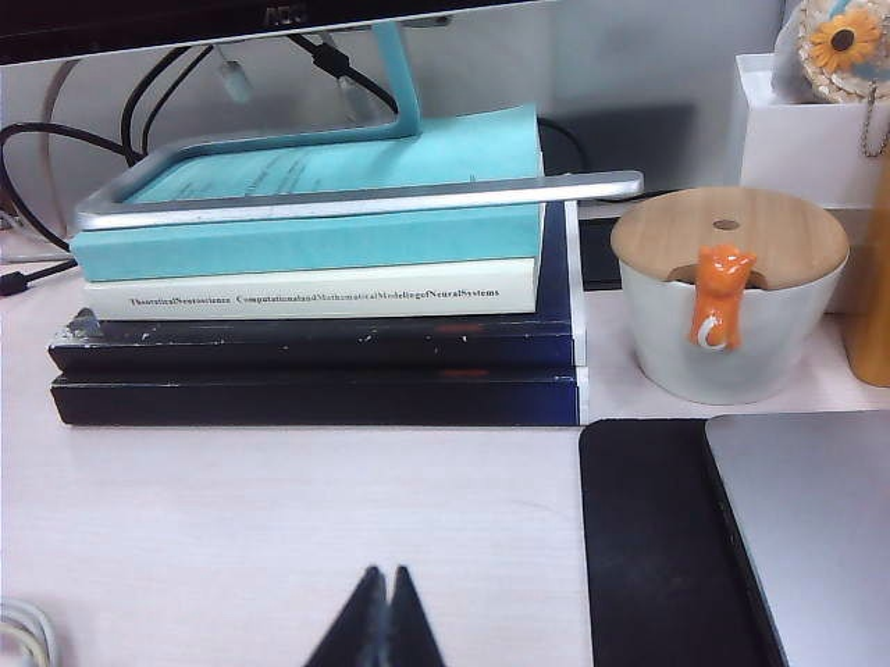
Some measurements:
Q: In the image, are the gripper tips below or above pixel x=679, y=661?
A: The gripper tips appear above pixel x=679, y=661 in the image.
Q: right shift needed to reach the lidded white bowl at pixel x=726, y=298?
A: Yes
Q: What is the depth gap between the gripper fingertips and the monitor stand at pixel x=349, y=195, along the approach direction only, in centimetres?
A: Roughly 26.5 centimetres.
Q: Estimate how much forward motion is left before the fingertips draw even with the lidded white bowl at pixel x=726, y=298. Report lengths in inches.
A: That'd be 6.6 inches.
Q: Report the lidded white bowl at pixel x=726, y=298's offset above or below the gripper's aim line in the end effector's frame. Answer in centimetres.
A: Shift 4.2 centimetres down.
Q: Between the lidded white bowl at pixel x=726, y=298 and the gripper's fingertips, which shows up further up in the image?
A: The lidded white bowl at pixel x=726, y=298 is further up in the image.
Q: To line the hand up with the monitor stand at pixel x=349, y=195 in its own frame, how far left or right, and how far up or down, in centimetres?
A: Shift 5.2 centimetres to the left and 3.4 centimetres down.
